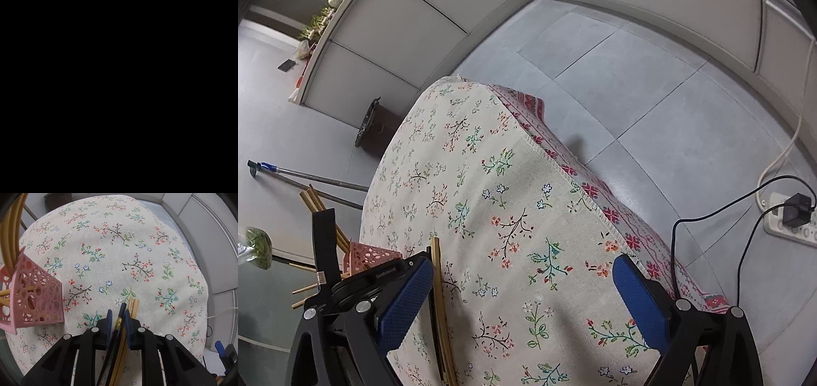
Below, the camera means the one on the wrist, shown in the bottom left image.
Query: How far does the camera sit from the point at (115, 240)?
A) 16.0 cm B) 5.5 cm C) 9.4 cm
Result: A
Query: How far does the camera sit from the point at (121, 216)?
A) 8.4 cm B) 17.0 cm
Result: B
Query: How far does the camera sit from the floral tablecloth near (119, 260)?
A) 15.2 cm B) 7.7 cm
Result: A
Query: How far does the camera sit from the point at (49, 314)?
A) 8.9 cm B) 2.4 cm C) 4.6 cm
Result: A
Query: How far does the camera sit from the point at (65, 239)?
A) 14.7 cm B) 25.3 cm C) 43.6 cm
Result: A
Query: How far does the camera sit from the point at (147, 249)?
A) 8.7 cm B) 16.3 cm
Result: B
